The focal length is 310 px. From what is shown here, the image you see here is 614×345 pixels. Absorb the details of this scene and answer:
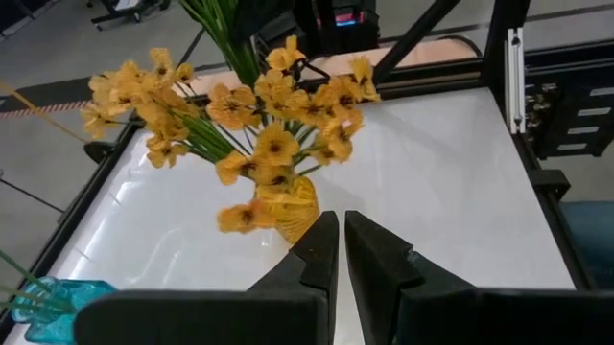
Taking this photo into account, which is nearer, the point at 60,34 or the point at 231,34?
the point at 231,34

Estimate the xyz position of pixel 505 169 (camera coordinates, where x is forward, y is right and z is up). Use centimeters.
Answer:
(42.4, 26.9, 0.9)

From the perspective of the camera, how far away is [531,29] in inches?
78.98

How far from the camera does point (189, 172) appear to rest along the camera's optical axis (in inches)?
22.39

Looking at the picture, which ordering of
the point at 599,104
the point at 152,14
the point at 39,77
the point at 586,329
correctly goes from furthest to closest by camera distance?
1. the point at 152,14
2. the point at 39,77
3. the point at 599,104
4. the point at 586,329

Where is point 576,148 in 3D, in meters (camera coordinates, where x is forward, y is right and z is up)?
(0.596, 0.517, 0.054)

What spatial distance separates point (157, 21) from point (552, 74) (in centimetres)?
419.7

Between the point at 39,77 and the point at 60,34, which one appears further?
the point at 60,34

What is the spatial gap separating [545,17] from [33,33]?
6156 millimetres

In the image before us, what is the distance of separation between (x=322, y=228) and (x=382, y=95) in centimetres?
52.2

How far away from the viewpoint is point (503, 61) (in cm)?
48.0

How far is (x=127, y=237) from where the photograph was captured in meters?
0.505

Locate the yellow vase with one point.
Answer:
[287,207]

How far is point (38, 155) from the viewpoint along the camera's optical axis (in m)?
2.469

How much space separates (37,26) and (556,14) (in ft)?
20.849

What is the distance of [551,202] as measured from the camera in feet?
1.260

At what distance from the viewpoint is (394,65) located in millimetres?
527

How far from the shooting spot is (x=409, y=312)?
53 mm
